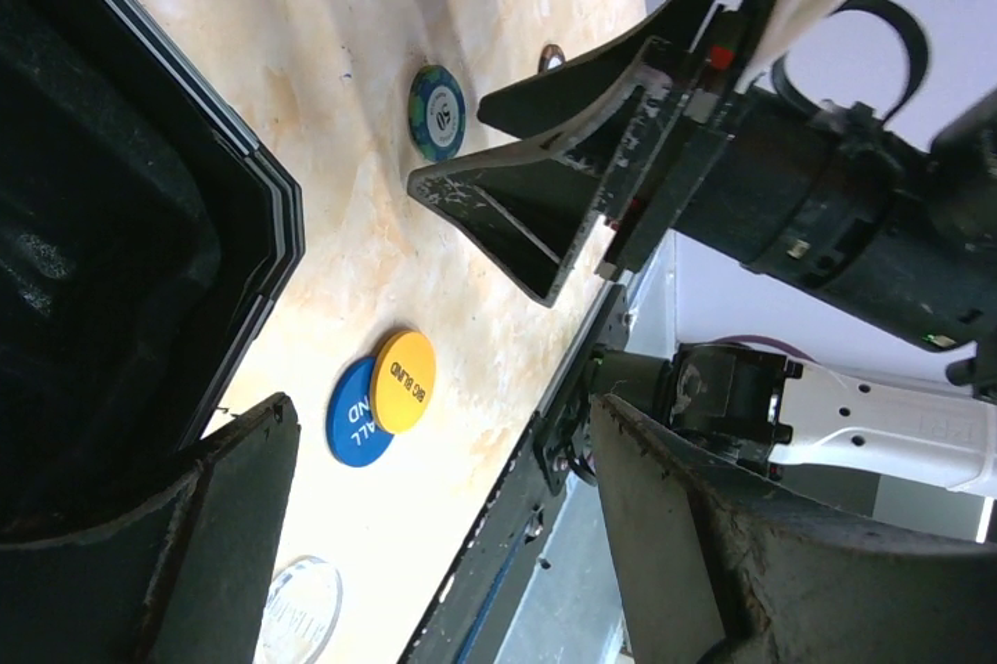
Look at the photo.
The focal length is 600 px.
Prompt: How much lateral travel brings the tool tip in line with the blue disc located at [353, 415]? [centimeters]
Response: Left 3.8 centimeters

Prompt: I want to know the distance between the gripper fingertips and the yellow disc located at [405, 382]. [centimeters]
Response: Around 12.5 centimeters

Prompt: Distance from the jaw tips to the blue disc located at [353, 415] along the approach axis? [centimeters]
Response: Around 5.4 centimeters

